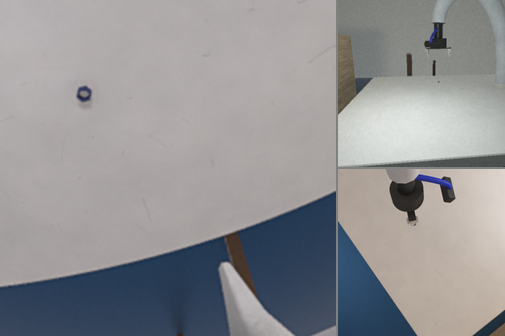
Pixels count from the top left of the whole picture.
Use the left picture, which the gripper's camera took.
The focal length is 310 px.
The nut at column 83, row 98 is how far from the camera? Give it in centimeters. 20.1
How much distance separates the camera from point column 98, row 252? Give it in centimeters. 31.4
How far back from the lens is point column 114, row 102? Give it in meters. 0.210
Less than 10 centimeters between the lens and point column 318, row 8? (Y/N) N
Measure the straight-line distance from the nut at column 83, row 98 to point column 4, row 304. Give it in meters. 2.466
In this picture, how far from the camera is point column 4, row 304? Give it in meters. 2.036
